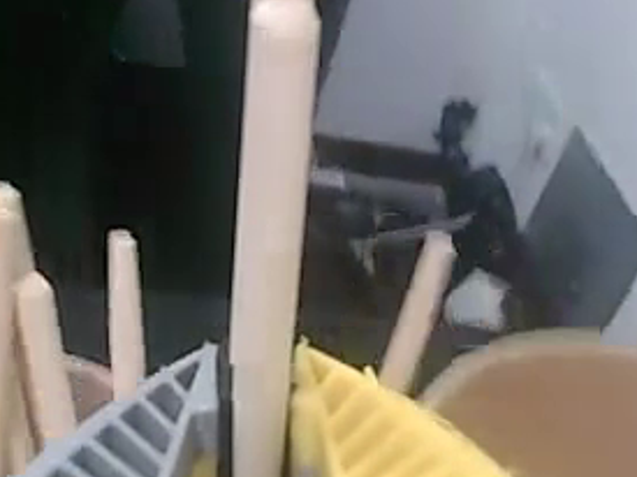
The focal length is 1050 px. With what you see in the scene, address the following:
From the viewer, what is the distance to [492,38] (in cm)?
146.9

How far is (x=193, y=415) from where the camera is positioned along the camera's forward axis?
0.112 meters

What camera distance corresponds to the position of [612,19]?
3.950ft

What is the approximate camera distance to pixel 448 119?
1.529m

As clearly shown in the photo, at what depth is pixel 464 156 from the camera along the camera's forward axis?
1541 mm

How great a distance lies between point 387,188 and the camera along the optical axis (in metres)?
1.462

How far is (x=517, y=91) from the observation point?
1.410 m

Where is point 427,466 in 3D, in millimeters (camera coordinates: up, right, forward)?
(-22, 11, 104)

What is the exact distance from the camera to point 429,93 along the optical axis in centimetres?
152.6

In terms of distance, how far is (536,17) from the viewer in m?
1.371
